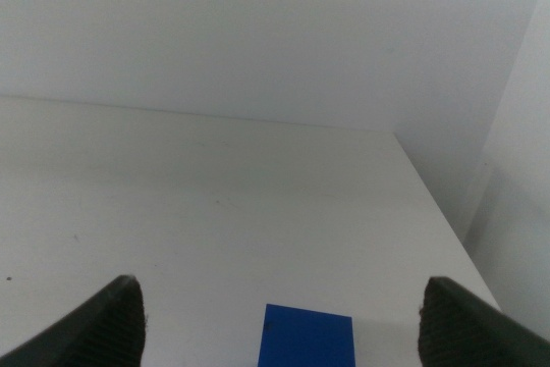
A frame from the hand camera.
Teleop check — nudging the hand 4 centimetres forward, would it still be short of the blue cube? Yes
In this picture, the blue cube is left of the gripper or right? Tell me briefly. From the hand's current position, the blue cube is to the right.
